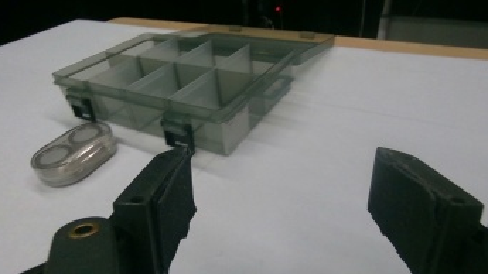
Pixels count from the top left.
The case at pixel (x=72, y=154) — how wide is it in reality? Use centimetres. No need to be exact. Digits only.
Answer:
6
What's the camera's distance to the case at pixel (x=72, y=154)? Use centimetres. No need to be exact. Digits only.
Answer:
23
